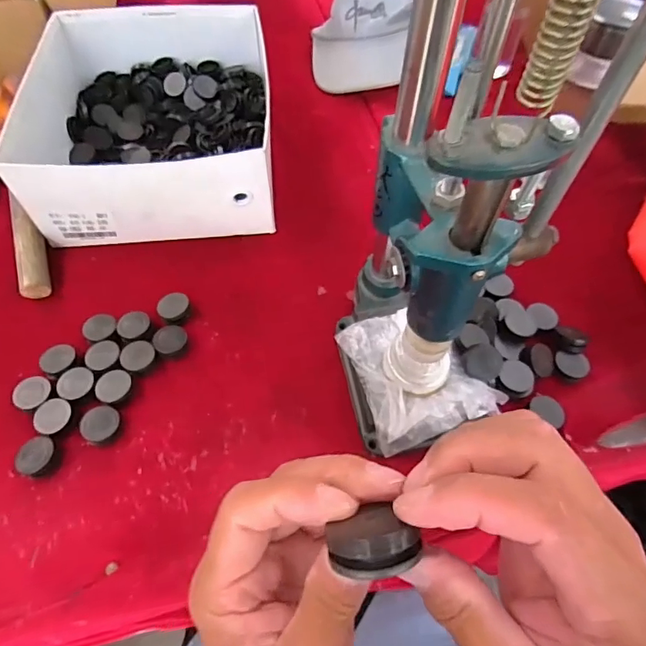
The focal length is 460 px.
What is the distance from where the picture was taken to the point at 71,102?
2.031 ft

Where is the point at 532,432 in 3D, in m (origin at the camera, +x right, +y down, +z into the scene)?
(0.072, 0.038, 0.157)

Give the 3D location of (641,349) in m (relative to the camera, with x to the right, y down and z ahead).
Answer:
(0.312, 0.026, 0.447)

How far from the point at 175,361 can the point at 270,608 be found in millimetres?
308

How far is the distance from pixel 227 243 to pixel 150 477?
0.900 ft

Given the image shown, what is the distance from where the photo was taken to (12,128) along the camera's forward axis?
0.47 meters

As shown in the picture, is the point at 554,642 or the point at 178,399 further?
the point at 178,399

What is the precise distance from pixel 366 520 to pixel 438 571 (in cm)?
2.9

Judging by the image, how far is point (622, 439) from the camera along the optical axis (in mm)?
423

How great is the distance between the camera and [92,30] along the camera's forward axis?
1.962ft

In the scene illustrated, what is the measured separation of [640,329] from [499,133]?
34.4 cm

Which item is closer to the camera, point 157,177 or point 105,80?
point 157,177

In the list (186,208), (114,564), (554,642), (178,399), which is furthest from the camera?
(186,208)

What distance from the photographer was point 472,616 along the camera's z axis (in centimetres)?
15.6

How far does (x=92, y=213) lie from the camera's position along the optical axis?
49.3 centimetres

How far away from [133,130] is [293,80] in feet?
0.90

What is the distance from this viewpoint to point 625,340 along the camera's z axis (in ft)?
1.48

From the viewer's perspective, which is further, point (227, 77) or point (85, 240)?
point (227, 77)

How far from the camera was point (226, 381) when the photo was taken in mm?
452

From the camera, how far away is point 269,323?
489 mm

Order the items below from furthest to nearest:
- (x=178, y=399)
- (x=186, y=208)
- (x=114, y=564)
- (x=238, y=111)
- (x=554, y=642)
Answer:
(x=238, y=111), (x=186, y=208), (x=178, y=399), (x=114, y=564), (x=554, y=642)

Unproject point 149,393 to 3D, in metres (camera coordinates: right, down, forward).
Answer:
(-0.168, 0.068, 0.440)

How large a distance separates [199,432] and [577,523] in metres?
0.35
